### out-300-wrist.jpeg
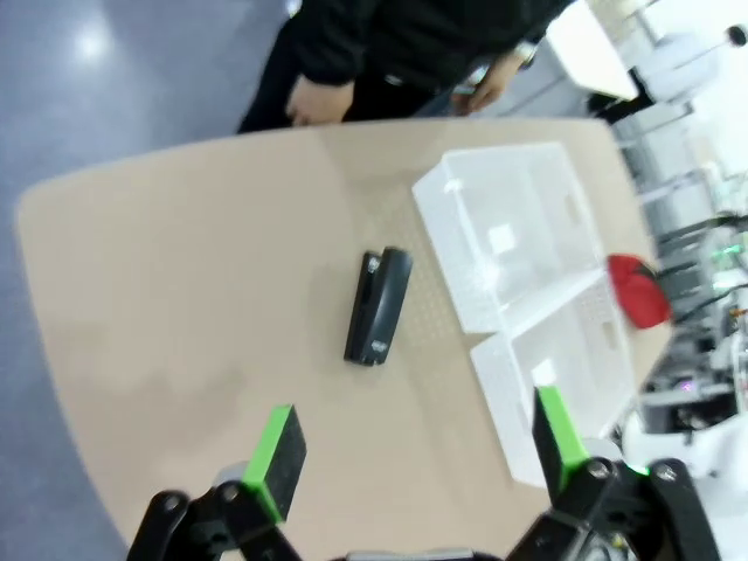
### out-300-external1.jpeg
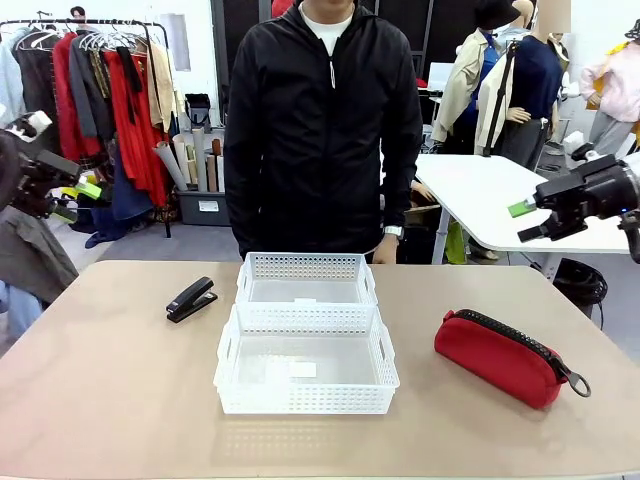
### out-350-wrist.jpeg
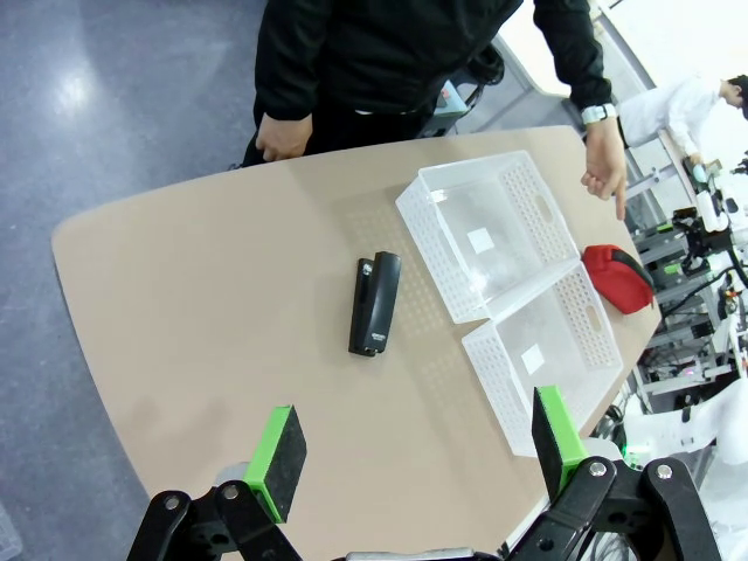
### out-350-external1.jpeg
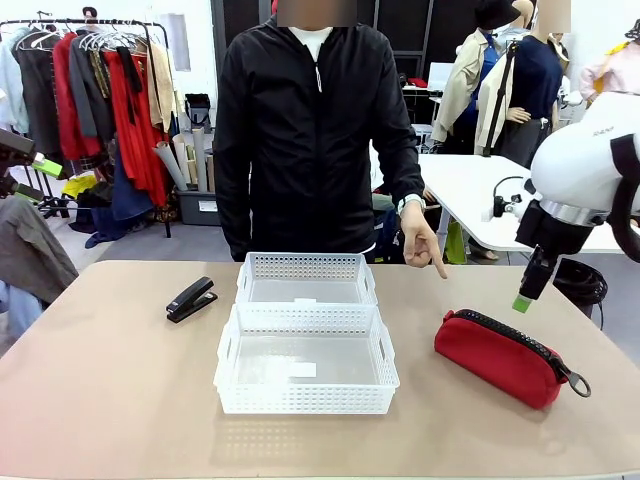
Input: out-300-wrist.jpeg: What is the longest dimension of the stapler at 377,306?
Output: Maybe 11.7 centimeters.
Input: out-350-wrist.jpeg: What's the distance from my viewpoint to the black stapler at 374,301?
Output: 46.1 centimeters, roughly.
